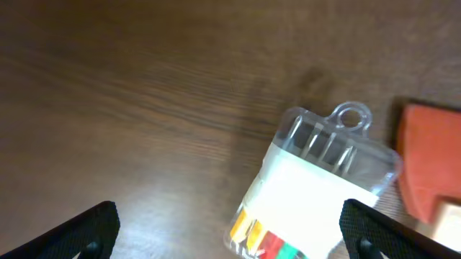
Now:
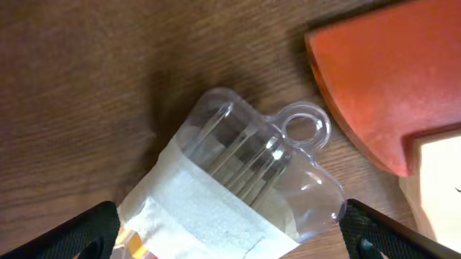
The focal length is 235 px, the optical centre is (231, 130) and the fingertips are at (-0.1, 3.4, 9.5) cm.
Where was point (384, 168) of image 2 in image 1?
[412, 212]
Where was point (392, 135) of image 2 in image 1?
[431, 190]
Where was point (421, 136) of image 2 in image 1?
[450, 201]
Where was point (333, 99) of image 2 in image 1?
[406, 153]
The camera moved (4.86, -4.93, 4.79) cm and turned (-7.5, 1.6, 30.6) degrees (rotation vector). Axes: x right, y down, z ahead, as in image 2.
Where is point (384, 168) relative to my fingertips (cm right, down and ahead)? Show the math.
Match in image 1: (412, 212)
Lens distortion: small
Corrected for the turn = (412, 212) rotated by (7.5, -1.6, -30.6) degrees = (408, 82)
Shift in y = 82 - 168 = -86 px
Pixels from centre = 82 - 130 = -48 px
Depth = (focal length · move down - pixels from centre · move ahead) / shift = (235 · (-4.93) - (-48) · 4.79) / (-86) = (-1158.55 - (-229.92)) / (-86) = -928.63 / (-86) = 10.8 cm
Right of the camera = (x - centre x) · depth / focal length = (384 - 231) · 10.8 / 235 = 7.0 cm
Down from the camera = (y - centre y) · depth / focal length = (168 - 130) · 10.8 / 235 = 1.7 cm
From the fingertips = (right, down, depth) - fingertips = (7.0, 1.7, 10.8) - (-0.1, 3.4, 9.5) = (7.1, -1.7, 1.3) cm
Is that point where the fingertips would close? no
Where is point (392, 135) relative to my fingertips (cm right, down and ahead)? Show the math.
Match in image 1: (431, 190)
Lens distortion: small
Corrected for the turn = (431, 190) rotated by (7.5, -1.6, -30.6) degrees = (416, 53)
Shift in y = 53 - 135 = -82 px
Pixels from centre = 53 - 130 = -77 px
Depth = (focal length · move down - pixels from centre · move ahead) / shift = (235 · (-4.93) - (-77) · 4.79) / (-82) = (-1158.55 - (-368.83)) / (-82) = -789.72 / (-82) = 9.6 cm
Right of the camera = (x - centre x) · depth / focal length = (392 - 231) · 9.6 / 235 = 6.6 cm
Down from the camera = (y - centre y) · depth / focal length = (135 - 130) · 9.6 / 235 = 0.2 cm
From the fingertips = (right, down, depth) - fingertips = (6.6, 0.2, 9.6) - (-0.1, 3.4, 9.5) = (6.7, -3.2, 0.1) cm
Is that point where the fingertips would close? no
